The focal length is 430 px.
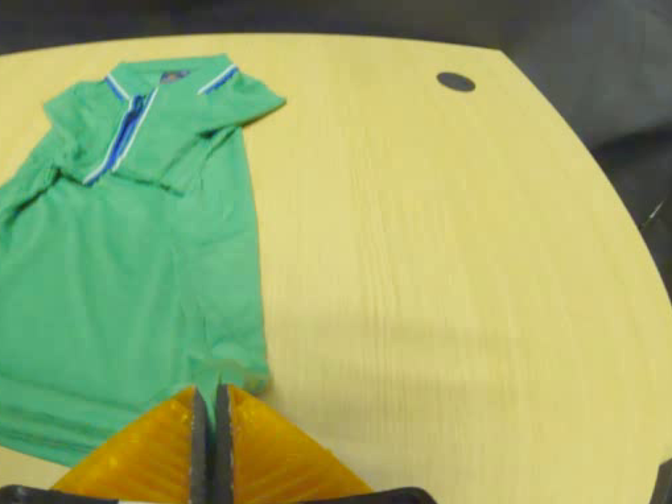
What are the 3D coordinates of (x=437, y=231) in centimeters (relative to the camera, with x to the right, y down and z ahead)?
(8.7, -1.8, 35.1)

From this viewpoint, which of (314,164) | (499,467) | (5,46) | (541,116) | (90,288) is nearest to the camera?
(499,467)

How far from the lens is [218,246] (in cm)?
31.2

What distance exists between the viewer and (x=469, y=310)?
0.307 m

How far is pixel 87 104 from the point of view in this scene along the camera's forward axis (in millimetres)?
407

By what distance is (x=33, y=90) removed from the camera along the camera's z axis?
43.0cm

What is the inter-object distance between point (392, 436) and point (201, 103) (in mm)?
401

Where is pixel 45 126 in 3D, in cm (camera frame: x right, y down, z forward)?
(-32.7, -16.4, 38.1)

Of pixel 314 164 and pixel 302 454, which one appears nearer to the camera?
pixel 302 454

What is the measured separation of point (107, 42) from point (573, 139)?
721 millimetres

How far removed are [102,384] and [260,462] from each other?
0.188 m

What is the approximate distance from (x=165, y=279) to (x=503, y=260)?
0.891 feet

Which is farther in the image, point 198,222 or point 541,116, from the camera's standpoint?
point 541,116

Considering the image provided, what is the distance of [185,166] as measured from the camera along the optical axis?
0.355 metres

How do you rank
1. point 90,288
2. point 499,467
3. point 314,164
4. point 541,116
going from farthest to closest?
point 541,116 → point 314,164 → point 90,288 → point 499,467

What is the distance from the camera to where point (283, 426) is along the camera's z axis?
11.8 centimetres

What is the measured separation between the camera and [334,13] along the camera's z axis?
57.4 centimetres

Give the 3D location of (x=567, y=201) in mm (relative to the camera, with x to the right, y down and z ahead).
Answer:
(252, -51, 400)

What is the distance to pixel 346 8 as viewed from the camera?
565 millimetres

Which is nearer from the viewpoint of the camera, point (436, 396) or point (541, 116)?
point (436, 396)

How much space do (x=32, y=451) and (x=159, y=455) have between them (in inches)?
6.70

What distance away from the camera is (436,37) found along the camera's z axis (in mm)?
606

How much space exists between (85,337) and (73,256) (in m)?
0.080
